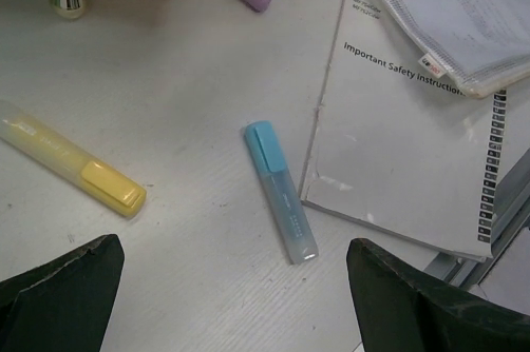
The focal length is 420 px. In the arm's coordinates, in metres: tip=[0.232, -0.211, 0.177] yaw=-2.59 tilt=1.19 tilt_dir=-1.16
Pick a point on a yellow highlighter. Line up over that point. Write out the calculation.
Yellow highlighter: at (5, 119)
Going straight down, the gripper lands at: (170, 283)
Error right in the picture ≈ -0.118 m
Error up in the picture ≈ 0.104 m
Picture right, in the arm's axes = (cos(yaw), sin(yaw)) = (cos(-2.59), sin(-2.59)) = (-0.852, -0.524)
Picture up, in the arm's axes = (-sin(yaw), cos(yaw)) = (0.524, -0.852)
Move = error right * picture right + error up * picture up = -0.118 * (-0.852, -0.524) + 0.104 * (0.524, -0.852) = (0.155, -0.027) m
Target = tip + move = (0.232, -0.211) + (0.155, -0.027) = (0.387, -0.238) m
Length of the move = sqrt(0.155^2 + (-0.027)^2) = 0.157 m
Lined up already (within 0.02 m)? 0.157 >= 0.02, so no
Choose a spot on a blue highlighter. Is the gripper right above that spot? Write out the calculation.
Blue highlighter: at (261, 137)
Going straight down, the gripper lands at: (170, 283)
Error right in the picture ≈ 0.062 m
Error up in the picture ≈ 0.113 m
Picture right, in the arm's axes = (cos(yaw), sin(yaw)) = (cos(-2.59), sin(-2.59)) = (-0.852, -0.524)
Picture up, in the arm's axes = (-sin(yaw), cos(yaw)) = (0.524, -0.852)
Move = error right * picture right + error up * picture up = 0.062 * (-0.852, -0.524) + 0.113 * (0.524, -0.852) = (0.006, -0.129) m
Target = tip + move = (0.232, -0.211) + (0.006, -0.129) = (0.238, -0.340) m
Length of the move = sqrt(0.006^2 + (-0.129)^2) = 0.129 m
Lined up (within 0.02 m)? 0.129 >= 0.02, so no
